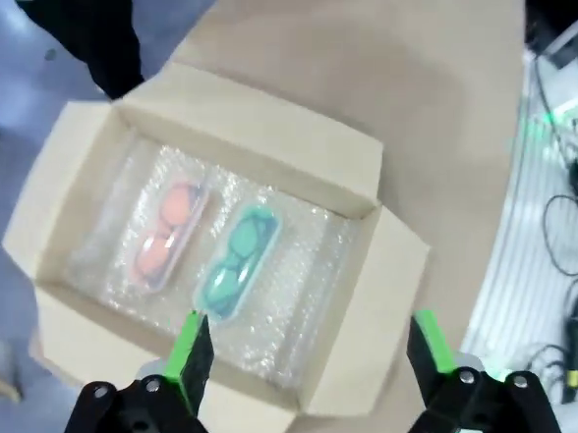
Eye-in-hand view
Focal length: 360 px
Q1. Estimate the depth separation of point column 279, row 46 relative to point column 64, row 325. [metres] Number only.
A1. 0.175

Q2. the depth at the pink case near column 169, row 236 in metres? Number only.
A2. 0.463

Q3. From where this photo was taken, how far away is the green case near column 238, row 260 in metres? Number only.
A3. 0.436

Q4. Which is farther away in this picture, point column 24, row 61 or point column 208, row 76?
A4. point column 24, row 61

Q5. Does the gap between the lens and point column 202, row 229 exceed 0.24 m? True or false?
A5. true

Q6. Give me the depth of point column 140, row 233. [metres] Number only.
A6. 0.459

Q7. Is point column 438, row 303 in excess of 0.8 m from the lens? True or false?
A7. false

